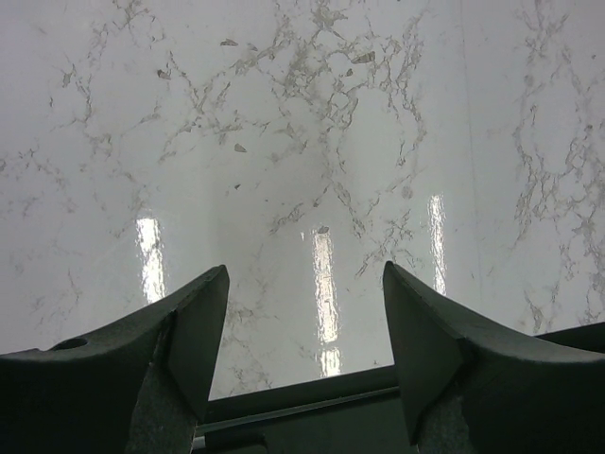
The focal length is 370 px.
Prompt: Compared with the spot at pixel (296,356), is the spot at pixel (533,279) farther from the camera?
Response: yes

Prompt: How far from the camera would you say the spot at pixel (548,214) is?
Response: 40.9 centimetres

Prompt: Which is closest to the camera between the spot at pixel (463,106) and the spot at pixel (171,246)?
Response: the spot at pixel (171,246)

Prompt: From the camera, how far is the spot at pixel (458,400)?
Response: 7.4 centimetres

